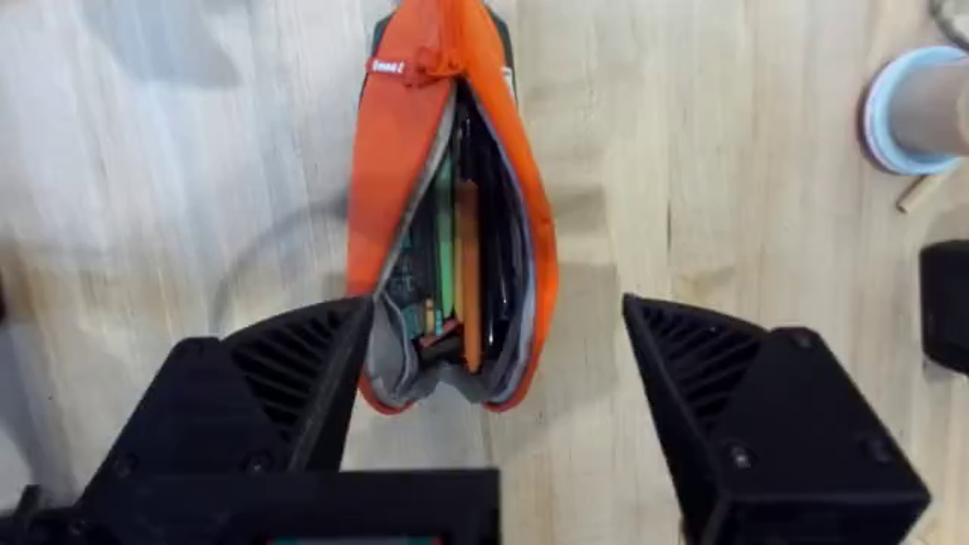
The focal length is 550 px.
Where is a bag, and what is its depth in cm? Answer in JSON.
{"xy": [451, 262], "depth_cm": 31.5}
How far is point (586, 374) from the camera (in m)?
0.378
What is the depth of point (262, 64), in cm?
31.8
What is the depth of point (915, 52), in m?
0.349
